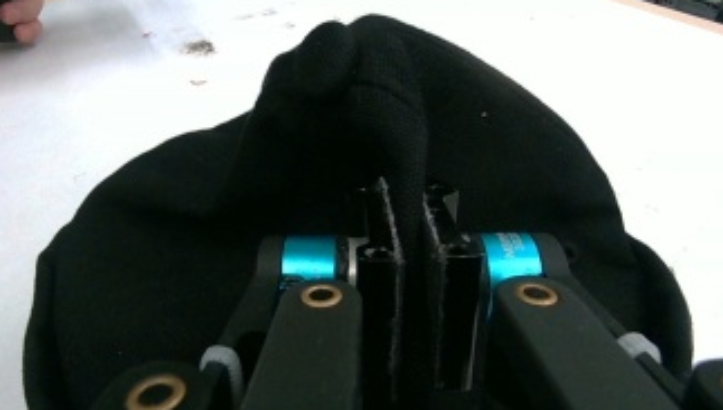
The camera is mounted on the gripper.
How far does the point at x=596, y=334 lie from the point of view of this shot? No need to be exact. The point at x=596, y=334 sits about 6 cm away.
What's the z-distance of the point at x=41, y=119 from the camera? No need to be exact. 27 cm from the camera.
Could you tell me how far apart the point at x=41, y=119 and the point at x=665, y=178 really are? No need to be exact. About 33 cm, straight-line.
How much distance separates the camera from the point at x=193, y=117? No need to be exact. Close to 27 cm.
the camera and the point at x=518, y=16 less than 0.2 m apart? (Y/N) N
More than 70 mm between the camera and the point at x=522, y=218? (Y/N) Y
